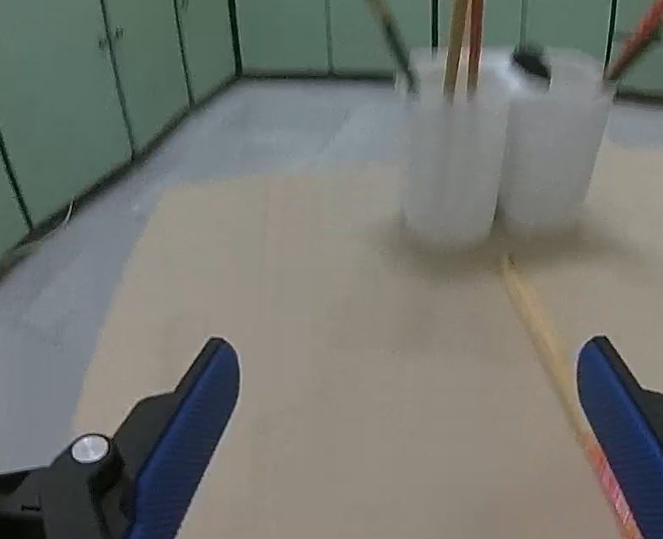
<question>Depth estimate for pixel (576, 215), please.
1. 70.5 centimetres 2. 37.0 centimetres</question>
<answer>2. 37.0 centimetres</answer>
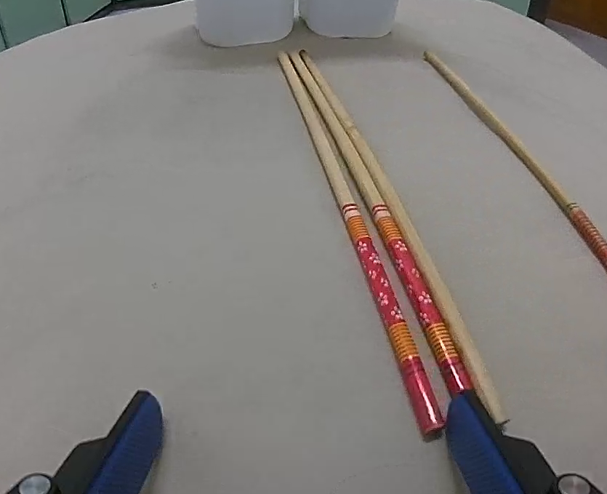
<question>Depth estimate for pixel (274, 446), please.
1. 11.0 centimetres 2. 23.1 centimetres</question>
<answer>1. 11.0 centimetres</answer>
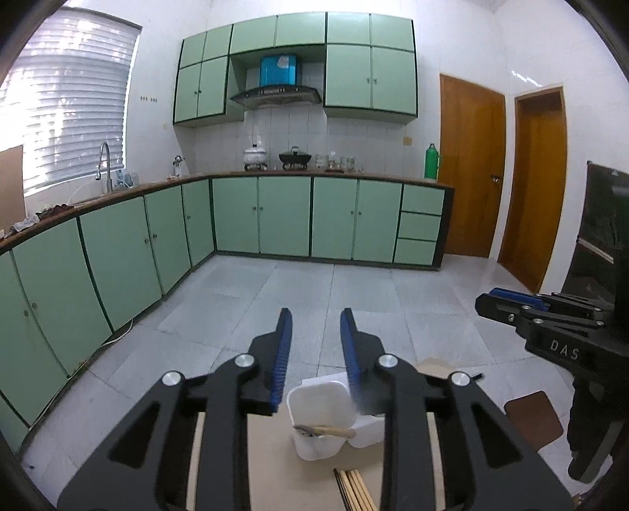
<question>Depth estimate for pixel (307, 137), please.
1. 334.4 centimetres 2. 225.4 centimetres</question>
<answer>2. 225.4 centimetres</answer>
